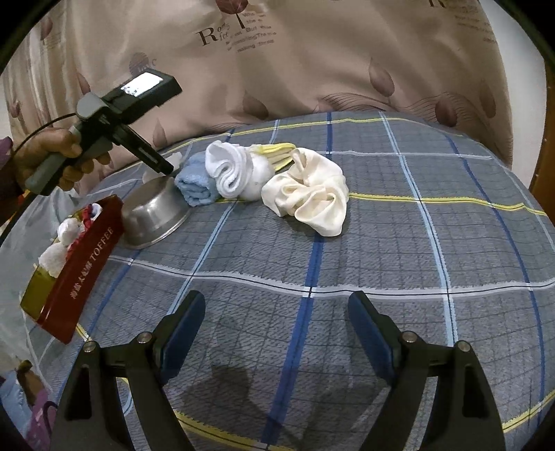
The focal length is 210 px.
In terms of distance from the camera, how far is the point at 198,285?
0.547 ft

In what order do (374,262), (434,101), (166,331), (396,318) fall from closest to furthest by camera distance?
(166,331) → (396,318) → (374,262) → (434,101)

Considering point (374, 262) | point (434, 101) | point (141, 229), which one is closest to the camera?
point (374, 262)

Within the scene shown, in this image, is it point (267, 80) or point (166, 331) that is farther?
point (267, 80)

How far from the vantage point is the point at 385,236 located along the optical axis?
0.163m

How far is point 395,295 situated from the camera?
0.409 feet

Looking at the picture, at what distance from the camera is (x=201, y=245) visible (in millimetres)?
204

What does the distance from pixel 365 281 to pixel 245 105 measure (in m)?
0.431

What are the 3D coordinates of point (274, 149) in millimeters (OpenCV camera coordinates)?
(-2, -111, 258)

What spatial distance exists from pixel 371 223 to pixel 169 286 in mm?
190

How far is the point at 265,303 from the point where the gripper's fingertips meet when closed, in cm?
1.9

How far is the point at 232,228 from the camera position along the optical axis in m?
0.210

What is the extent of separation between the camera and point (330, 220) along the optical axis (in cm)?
16.6

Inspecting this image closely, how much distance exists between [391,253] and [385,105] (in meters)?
0.371

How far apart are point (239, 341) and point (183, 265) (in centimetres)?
9.9

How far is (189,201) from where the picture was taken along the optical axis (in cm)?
25.9

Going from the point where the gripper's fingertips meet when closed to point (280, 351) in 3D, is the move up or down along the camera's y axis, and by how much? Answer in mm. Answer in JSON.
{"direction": "down", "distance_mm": 34}

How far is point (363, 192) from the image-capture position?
210 mm

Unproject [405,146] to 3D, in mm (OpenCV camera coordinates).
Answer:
(192, -133, 254)

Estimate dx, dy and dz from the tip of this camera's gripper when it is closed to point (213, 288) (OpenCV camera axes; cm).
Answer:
(-5.0, 0.5, 3.1)

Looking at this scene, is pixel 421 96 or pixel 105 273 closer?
pixel 105 273

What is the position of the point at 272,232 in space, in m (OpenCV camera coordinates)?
(-0.003, -0.003, 0.193)

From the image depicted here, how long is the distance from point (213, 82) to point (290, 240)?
422mm

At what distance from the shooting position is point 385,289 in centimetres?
13.0

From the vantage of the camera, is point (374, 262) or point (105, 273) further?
point (105, 273)

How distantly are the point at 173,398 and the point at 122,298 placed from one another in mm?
123

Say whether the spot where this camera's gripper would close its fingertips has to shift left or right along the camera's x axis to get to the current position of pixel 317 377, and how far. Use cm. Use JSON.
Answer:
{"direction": "right", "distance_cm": 2.2}
